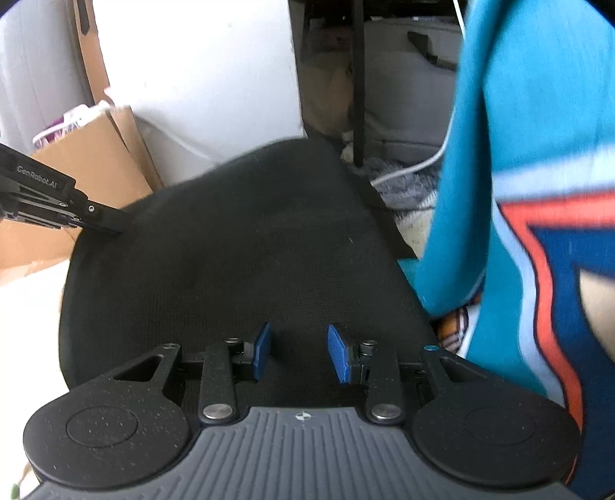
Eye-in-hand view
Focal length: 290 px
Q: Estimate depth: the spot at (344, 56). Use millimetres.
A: 502 mm.
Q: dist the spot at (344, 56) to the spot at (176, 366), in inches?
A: 26 in.
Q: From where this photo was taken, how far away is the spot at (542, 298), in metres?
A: 0.06 m.
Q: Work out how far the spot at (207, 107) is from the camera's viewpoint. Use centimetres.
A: 30 cm.
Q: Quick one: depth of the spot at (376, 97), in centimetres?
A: 45 cm.
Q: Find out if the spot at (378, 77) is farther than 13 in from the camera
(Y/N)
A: Y.
